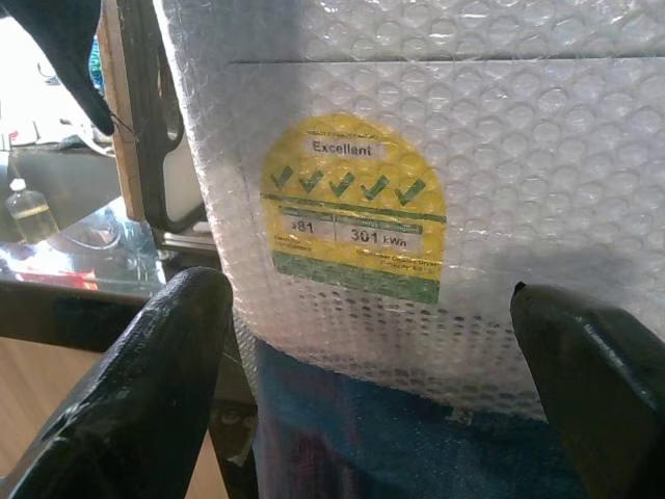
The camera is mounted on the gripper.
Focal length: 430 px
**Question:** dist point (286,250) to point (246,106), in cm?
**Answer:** 6.9 centimetres.

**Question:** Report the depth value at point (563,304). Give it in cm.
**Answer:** 7.9 centimetres.

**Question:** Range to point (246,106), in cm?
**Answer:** 16.2 centimetres.

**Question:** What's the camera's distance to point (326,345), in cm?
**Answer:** 23.7 centimetres.

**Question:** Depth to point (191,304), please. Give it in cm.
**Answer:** 7.8 centimetres.

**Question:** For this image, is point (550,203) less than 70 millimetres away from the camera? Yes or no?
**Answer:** No.

